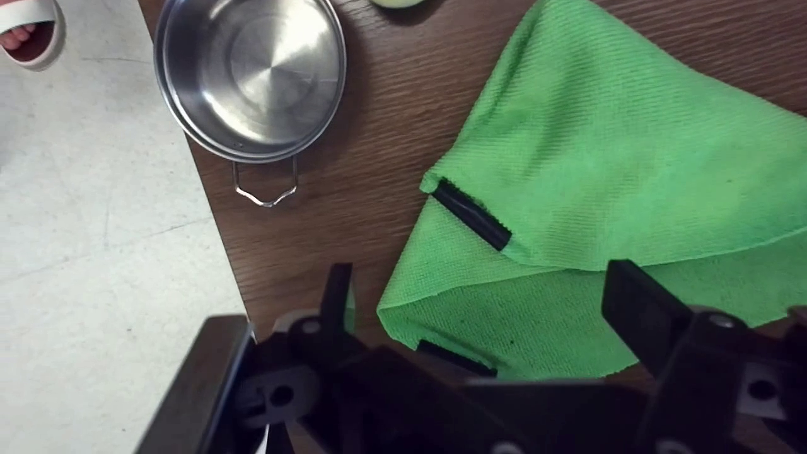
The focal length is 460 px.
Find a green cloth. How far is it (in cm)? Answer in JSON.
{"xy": [626, 159], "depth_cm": 21.1}
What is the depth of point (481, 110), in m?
0.235
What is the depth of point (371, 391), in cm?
8.6
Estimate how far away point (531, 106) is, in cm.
22.1
